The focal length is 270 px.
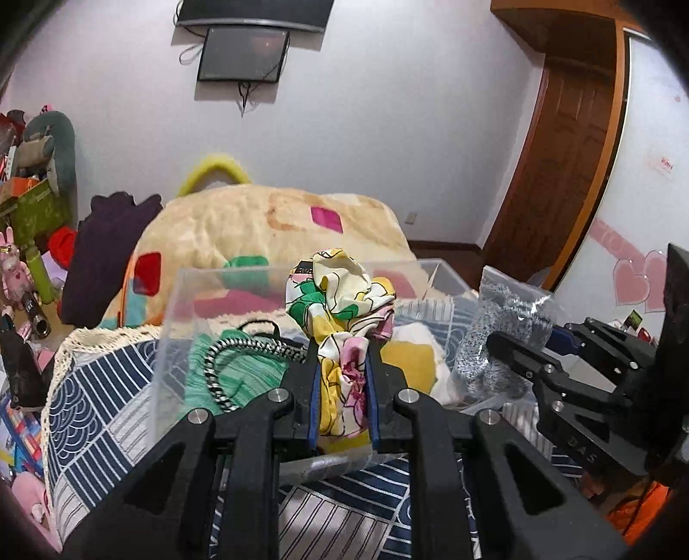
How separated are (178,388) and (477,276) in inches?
84.55

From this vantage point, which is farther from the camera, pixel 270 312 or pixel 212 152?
pixel 212 152

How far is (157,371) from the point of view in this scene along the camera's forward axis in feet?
0.370

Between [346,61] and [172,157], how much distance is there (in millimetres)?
1037

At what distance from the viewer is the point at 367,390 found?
9.4 cm

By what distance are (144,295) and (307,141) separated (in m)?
1.178

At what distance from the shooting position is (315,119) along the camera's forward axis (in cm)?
121.1

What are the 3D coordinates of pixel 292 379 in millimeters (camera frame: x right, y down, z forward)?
(-19, 36, 89)

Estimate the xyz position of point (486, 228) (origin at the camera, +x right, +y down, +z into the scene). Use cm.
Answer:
(130.7, -46.4, 216.1)

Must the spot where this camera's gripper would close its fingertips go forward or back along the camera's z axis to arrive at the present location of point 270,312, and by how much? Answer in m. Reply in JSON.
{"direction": "forward", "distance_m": 0.116}

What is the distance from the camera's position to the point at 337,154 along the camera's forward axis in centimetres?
137.9

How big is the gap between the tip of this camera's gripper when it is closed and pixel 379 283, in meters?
0.037

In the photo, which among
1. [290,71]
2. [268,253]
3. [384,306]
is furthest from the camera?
[290,71]

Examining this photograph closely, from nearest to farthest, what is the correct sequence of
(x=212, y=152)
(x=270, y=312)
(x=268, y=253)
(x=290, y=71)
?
(x=270, y=312)
(x=268, y=253)
(x=290, y=71)
(x=212, y=152)

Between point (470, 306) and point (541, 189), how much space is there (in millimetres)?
2066

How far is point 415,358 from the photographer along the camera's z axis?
0.143m

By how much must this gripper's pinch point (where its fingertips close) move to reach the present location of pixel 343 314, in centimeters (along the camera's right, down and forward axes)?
(0.0, -1.8, -0.8)

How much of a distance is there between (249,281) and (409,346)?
0.468 feet

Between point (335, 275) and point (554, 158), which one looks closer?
point (335, 275)

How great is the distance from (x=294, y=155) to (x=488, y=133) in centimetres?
146.0

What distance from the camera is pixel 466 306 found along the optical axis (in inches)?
9.29

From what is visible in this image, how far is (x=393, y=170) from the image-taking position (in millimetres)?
1562

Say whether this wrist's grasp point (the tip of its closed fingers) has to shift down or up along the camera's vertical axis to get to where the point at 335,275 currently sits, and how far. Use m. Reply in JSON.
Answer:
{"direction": "up", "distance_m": 0.036}

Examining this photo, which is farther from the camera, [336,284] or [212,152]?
[212,152]

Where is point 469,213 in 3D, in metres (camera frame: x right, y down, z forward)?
(1.060, -0.560, 2.027)

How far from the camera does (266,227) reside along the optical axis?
56.8 centimetres

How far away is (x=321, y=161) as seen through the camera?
137.8cm
